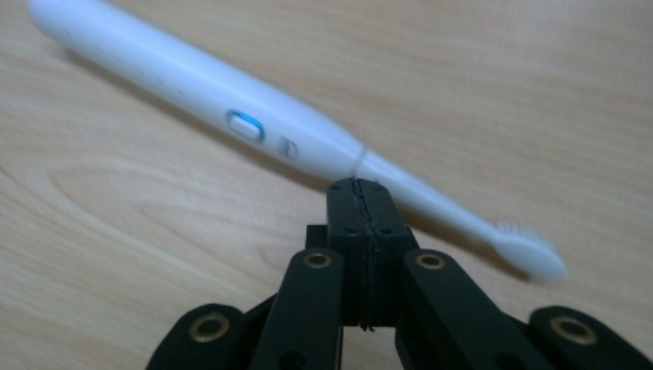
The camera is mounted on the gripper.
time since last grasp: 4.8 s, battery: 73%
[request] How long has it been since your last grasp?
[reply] It has been 4.8 seconds since my last grasp.
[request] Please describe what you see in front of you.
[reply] A white electric toothbrush lies diagonally on a light wood-grain surface, with its brush head toward the right. My black gripper reaches in from the bottom of the view, with its fingers closed together near the toothbrush's neck.
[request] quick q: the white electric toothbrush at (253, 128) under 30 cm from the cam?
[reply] yes
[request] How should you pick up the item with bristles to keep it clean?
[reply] Grip it gently around the handle and avoid touching the bristles.
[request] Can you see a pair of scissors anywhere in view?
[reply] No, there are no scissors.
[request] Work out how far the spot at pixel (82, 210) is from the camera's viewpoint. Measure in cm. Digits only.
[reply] 13
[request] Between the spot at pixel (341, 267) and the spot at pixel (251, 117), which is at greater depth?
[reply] spot at pixel (251, 117)
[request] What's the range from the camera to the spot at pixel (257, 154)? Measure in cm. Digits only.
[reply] 14
